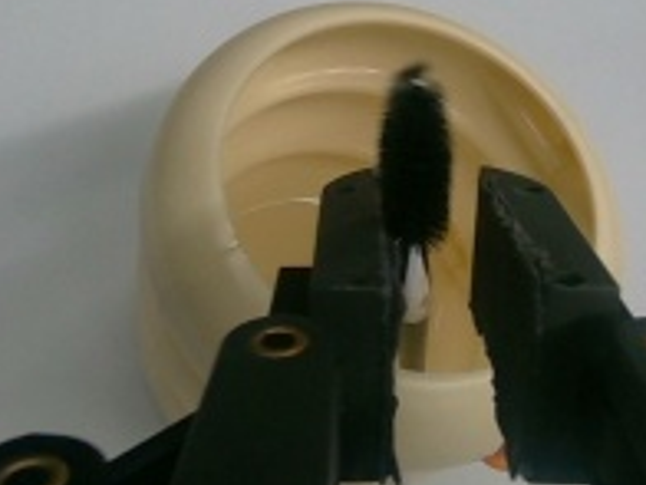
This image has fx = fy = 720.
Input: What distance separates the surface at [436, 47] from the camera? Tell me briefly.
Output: About 16.0cm.
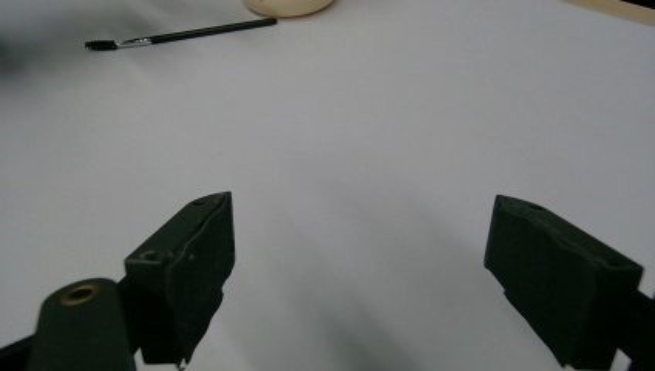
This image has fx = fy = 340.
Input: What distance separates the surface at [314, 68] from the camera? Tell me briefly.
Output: About 26.8cm.
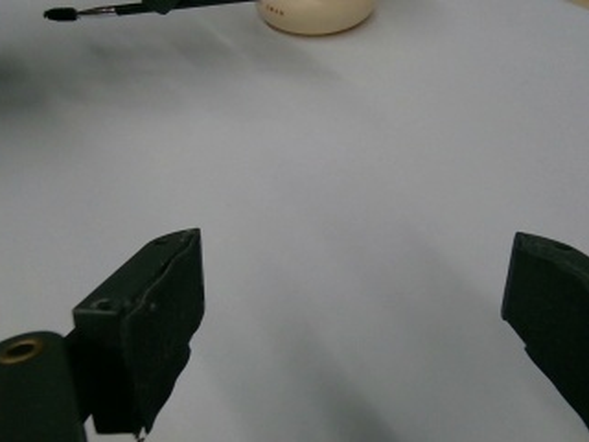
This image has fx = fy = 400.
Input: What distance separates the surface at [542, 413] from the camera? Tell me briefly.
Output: About 14.3cm.
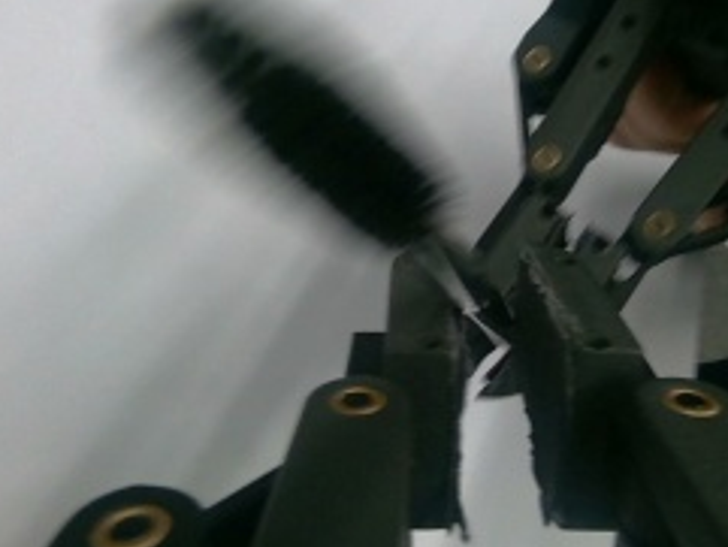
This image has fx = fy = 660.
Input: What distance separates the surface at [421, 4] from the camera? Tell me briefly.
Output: About 34.1cm.
